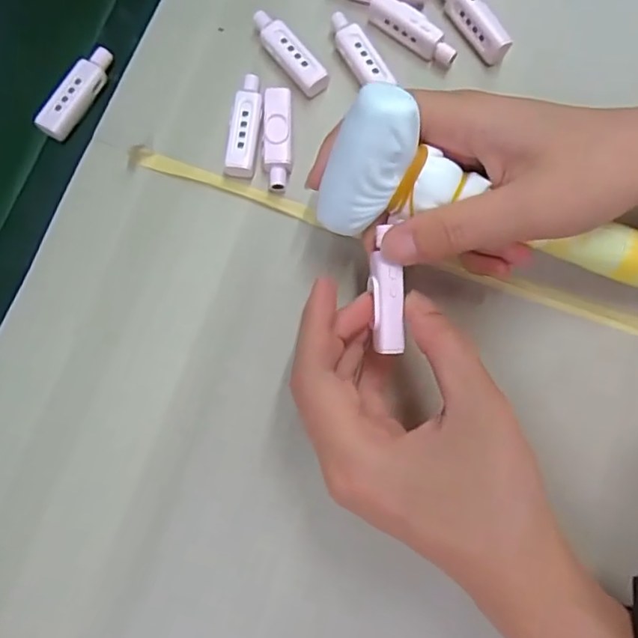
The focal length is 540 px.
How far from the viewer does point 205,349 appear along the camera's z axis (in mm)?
294

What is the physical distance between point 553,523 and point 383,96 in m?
0.172

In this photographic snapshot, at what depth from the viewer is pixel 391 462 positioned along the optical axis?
19.4cm

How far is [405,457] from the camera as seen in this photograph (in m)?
0.196

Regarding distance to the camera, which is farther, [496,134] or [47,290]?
[47,290]

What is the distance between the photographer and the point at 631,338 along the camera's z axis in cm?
27.6

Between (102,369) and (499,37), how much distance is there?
0.280 m

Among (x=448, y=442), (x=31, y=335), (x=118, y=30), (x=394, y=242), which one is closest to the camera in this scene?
(x=448, y=442)

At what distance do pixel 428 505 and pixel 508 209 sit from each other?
11.6cm

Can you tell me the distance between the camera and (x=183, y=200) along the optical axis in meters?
0.296

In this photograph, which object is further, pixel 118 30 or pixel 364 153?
pixel 118 30

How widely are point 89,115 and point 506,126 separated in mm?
228

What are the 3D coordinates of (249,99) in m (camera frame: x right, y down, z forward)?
(-0.038, -0.120, 0.296)

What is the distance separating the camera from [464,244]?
21.9 cm

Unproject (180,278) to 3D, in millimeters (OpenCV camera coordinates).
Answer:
(-76, -22, 298)

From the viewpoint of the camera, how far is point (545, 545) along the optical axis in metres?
0.195

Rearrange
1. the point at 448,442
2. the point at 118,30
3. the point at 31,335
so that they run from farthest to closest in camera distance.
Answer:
the point at 118,30
the point at 31,335
the point at 448,442

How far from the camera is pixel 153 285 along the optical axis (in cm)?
29.6

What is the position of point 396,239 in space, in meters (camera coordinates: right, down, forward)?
(0.033, -0.034, 0.229)

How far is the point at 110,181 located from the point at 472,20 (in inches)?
8.66

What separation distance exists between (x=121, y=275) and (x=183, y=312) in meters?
0.039

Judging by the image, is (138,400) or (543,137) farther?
(138,400)

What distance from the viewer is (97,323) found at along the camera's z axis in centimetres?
28.8
